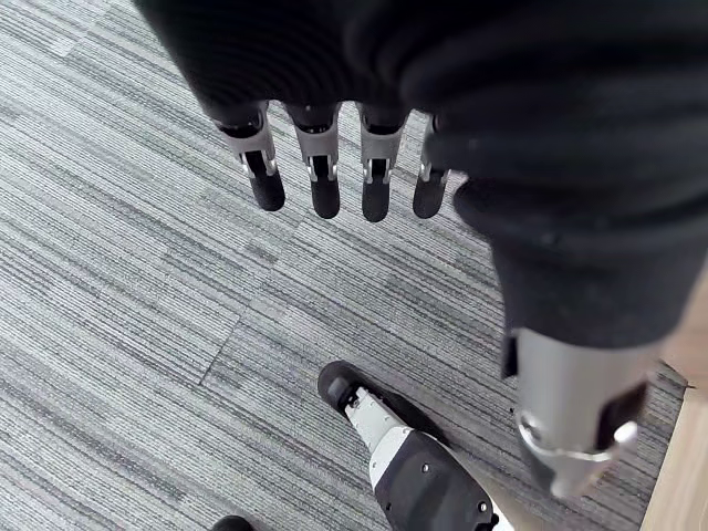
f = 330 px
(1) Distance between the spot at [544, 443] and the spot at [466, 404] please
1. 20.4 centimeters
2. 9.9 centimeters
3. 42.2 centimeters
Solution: 3
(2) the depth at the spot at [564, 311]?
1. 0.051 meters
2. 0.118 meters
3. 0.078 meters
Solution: 1
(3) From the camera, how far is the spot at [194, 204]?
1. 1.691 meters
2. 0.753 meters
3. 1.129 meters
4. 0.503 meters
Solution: 4
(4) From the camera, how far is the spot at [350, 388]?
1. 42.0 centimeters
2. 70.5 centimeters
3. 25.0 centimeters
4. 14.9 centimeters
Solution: 1
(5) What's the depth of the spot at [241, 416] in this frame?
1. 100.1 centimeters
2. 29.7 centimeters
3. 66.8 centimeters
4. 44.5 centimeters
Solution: 4
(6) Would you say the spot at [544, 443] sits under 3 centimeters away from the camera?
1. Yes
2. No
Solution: 2
